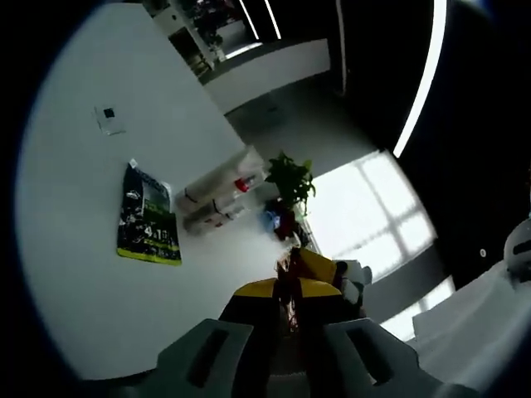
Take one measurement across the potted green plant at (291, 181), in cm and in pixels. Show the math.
Physical size ~ 26.9 cm
Edges: (285, 205), (296, 163)
Apparent size = sqrt((296 - 285)**2 + (205 - 163)**2) = 43 px
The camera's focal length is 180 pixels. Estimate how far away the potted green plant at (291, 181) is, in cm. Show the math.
Distance from the camera = focal length * physical size / apparent size = 180 * 26.9 / 43 = 112.6 cm
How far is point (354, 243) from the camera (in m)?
2.219
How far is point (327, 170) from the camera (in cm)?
254.4
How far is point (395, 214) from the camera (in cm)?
219.9
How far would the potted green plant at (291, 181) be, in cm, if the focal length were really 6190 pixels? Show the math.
Distance from the camera = focal length * physical size / apparent size = 6190 * 26.9 / 43 = 3872.3 cm
